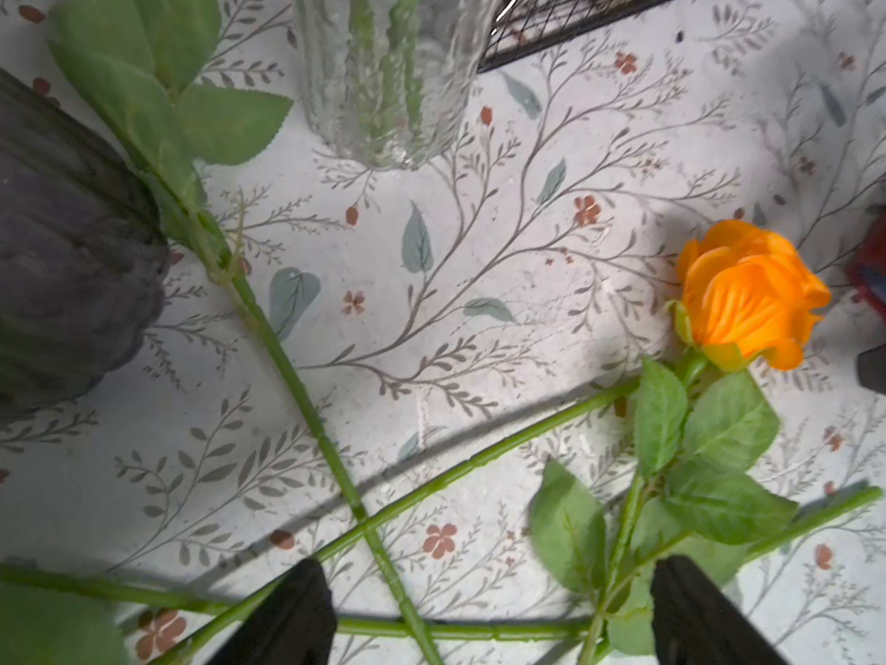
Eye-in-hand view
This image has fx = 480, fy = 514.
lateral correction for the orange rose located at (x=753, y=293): right
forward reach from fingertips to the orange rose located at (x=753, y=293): 11.7 cm
